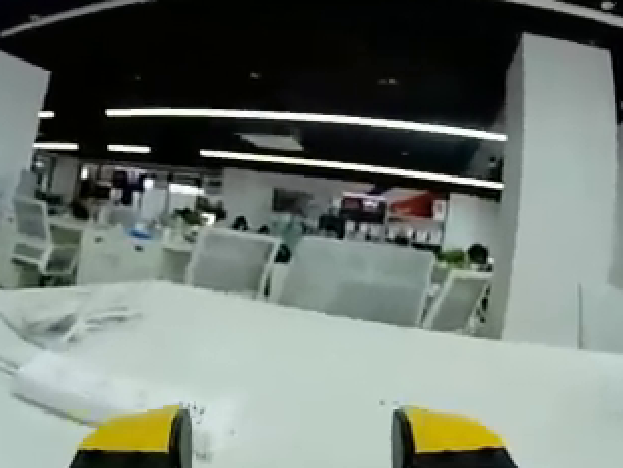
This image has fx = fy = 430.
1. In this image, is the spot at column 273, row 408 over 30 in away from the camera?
No
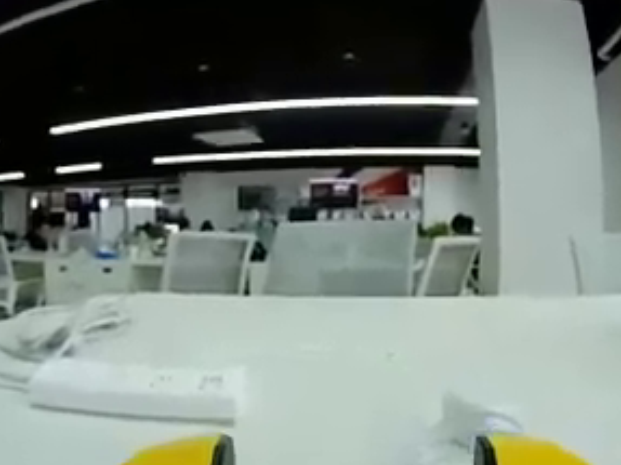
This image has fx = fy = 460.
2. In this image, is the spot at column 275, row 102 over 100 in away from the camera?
Yes
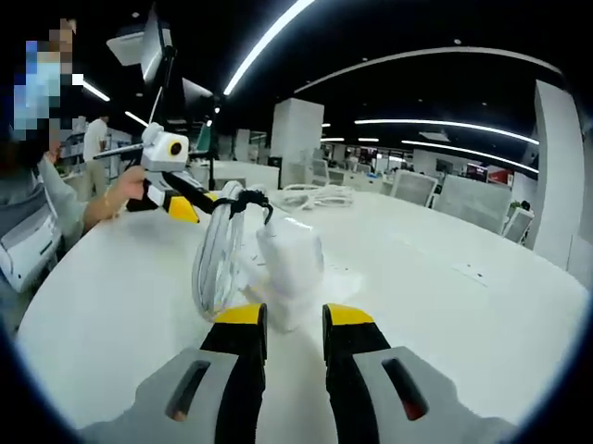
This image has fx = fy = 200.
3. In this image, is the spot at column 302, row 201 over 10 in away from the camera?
Yes
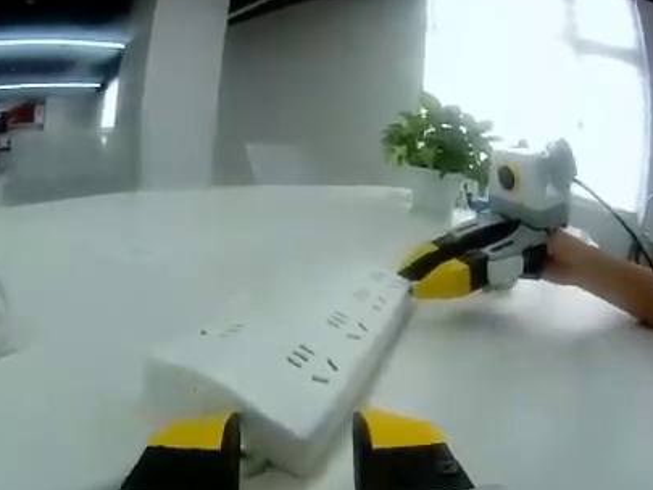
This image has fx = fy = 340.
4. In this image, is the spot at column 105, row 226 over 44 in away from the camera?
No
